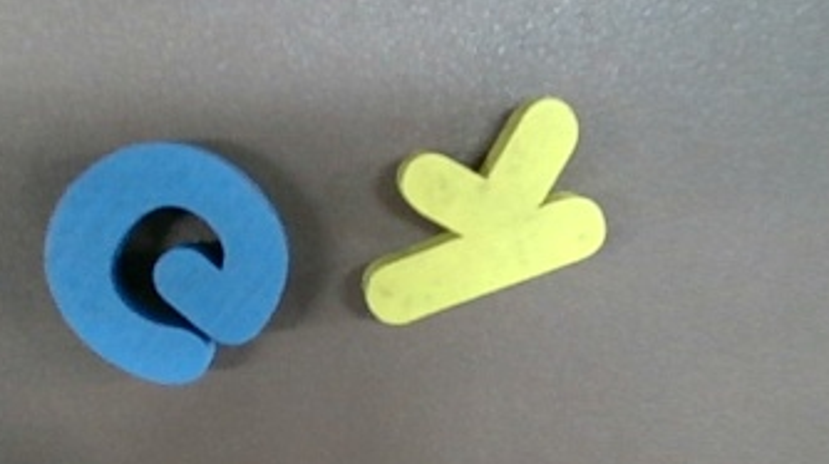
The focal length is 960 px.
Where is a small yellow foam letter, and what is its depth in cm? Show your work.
Location: (519, 229)
Edge pixels: (453, 159), (500, 289)
Apparent size = √((500 − 453)² + (289 − 159)²) = 138 px
Actual size ≈ 1.9 cm
Distance from the camera = focal length × actual size / apparent size = 960 × 1.9 / 138 = 13.2 cm
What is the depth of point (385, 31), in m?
0.127
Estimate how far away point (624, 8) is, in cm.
12.7
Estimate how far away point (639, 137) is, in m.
0.132
